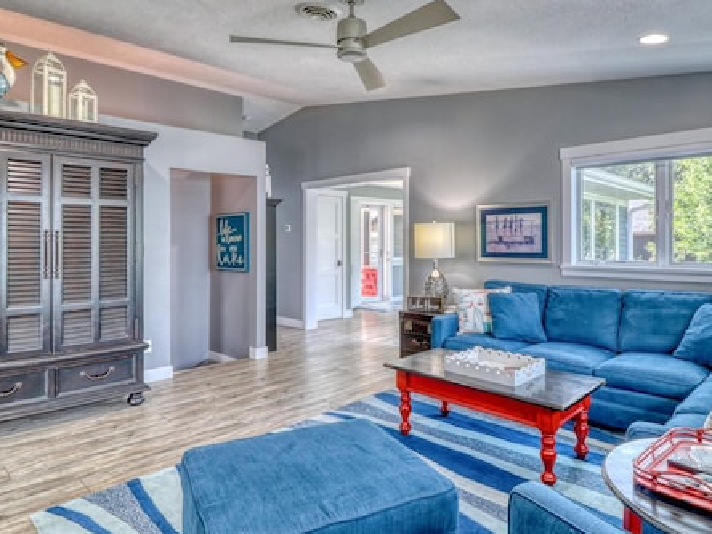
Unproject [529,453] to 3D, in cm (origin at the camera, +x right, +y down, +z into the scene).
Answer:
(104, 110, 295)

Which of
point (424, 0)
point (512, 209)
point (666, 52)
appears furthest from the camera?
point (512, 209)

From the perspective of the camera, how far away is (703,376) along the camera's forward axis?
2987mm

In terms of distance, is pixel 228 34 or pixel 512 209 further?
pixel 512 209

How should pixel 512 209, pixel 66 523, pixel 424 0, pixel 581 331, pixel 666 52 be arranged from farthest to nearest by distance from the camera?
1. pixel 512 209
2. pixel 581 331
3. pixel 666 52
4. pixel 424 0
5. pixel 66 523

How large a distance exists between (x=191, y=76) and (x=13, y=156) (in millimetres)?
1964

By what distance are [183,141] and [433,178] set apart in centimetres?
264

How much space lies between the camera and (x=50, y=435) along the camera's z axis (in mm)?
3270

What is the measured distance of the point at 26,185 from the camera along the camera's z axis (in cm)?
323

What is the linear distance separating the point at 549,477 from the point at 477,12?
8.59 ft

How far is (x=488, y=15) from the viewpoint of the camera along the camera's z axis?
2.82m

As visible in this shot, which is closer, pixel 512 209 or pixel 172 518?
pixel 172 518

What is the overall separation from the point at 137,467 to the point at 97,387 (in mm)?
1062

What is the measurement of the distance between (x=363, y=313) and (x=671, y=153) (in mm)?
5403

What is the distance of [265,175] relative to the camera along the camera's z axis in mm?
5293

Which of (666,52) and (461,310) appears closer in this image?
(666,52)

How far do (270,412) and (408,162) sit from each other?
10.6 ft

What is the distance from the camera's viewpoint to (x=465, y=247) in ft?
17.0

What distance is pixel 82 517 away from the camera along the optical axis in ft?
7.64

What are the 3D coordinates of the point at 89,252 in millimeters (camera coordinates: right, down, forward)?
(-1944, -112, 3527)

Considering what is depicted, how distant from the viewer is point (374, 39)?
266cm

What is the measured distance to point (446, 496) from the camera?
1636 mm

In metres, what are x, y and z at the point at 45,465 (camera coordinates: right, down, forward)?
(-1.77, 1.13, 2.84)
